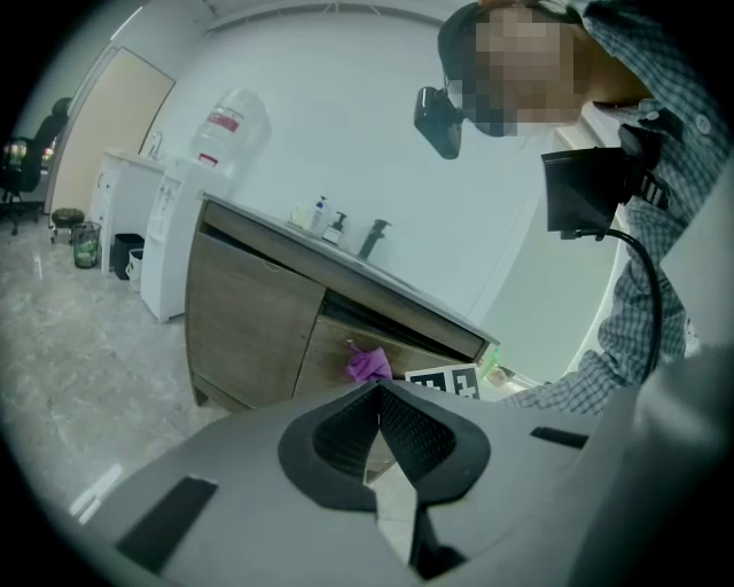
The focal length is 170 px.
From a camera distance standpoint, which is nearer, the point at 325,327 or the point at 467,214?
the point at 325,327

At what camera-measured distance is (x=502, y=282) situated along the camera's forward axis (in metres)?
0.803

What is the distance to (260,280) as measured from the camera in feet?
1.107

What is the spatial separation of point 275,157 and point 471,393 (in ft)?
3.790

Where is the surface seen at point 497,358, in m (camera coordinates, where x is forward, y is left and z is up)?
(1.003, -0.869, -0.444)

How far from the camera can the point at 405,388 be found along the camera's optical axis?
96 mm

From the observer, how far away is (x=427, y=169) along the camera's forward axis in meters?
0.693

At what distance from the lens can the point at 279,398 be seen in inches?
15.76

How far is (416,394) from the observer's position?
0.087 m

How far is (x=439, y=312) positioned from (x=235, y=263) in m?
0.450

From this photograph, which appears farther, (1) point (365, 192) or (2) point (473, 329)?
(1) point (365, 192)

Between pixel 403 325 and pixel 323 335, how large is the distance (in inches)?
6.46

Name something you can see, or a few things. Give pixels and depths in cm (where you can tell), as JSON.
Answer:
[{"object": "cloth", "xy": [369, 365], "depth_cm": 30.9}, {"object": "water dispenser", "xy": [188, 218]}]

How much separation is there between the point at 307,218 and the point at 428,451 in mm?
809

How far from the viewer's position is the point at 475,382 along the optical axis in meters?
0.200

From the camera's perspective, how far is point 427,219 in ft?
2.443

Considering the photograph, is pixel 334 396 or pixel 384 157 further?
pixel 384 157

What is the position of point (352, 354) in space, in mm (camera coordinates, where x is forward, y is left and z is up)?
(331, 36, -121)
